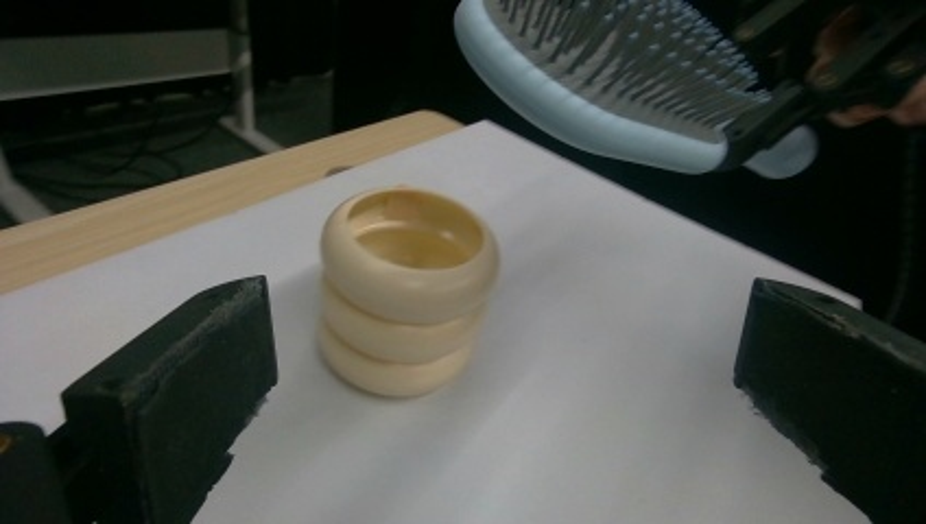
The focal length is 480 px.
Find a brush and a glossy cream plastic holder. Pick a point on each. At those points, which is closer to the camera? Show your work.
Brush: at (619, 70), depth ≈ 13.5 cm
Glossy cream plastic holder: at (409, 247), depth ≈ 30.9 cm
Depths: 13.5 < 30.9
Answer: brush
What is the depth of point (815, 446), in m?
0.07
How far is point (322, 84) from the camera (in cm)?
231.2
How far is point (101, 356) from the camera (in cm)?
27.0
